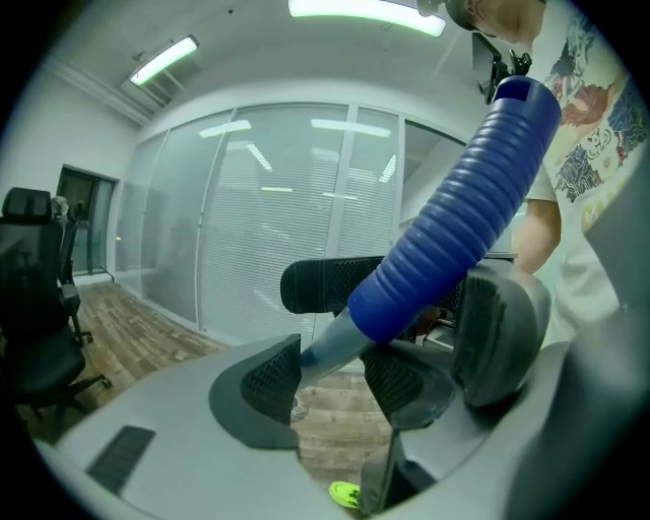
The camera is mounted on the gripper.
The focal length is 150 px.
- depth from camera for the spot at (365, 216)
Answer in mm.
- 1164 mm
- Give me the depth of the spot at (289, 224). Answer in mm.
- 1190 mm
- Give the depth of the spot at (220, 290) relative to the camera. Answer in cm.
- 124.4 cm
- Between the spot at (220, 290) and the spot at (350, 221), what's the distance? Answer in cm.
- 132.8 cm
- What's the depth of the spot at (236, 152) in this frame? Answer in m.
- 1.149 m
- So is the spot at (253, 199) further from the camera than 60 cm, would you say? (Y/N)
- Y
